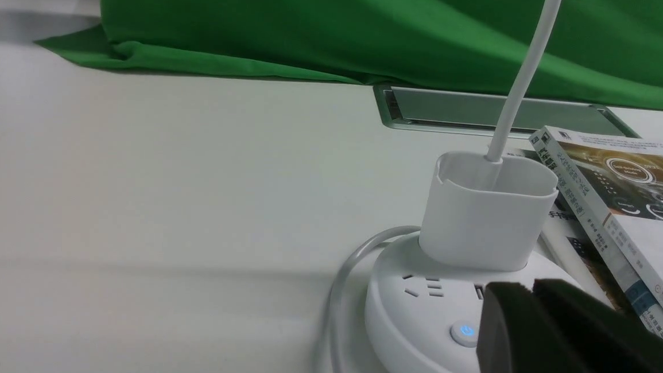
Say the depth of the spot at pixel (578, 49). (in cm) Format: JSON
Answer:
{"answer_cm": 62.7}
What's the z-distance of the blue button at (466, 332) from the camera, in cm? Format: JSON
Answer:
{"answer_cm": 27.1}
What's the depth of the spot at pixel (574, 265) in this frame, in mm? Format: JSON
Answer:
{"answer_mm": 360}
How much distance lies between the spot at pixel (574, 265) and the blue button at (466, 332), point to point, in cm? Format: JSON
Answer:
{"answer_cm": 13.4}
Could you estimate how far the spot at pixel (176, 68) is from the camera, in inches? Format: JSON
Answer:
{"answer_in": 23.2}
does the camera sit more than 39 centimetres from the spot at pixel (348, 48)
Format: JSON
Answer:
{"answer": true}
